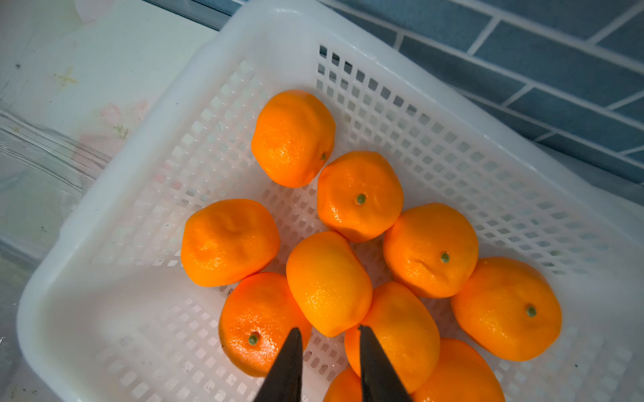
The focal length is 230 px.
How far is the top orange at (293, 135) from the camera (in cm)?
18.1
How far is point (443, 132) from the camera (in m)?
0.154
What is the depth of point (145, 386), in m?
0.152
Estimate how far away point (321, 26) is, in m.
0.147
